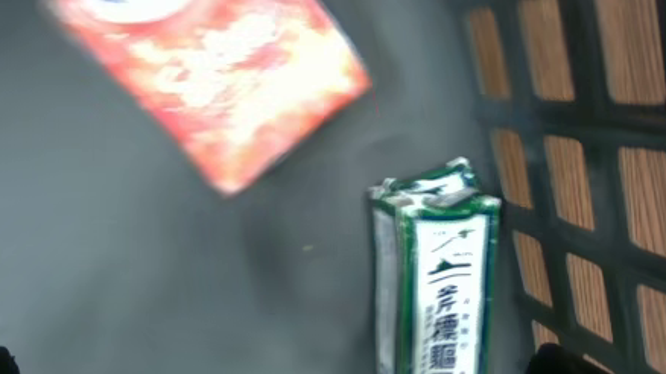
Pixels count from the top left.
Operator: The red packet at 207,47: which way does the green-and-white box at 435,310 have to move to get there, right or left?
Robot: Left.
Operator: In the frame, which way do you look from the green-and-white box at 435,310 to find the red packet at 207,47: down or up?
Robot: Up.
